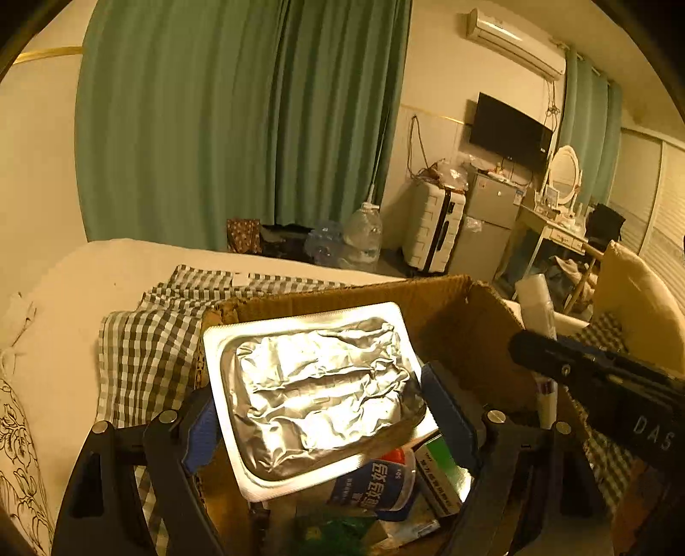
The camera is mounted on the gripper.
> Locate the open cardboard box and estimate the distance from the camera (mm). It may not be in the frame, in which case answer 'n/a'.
(433, 300), 266 mm
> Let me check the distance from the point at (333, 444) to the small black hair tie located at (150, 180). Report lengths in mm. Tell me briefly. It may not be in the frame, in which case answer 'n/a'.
n/a
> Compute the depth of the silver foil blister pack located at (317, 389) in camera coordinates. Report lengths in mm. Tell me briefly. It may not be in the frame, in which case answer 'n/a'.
Estimated at 96 mm.
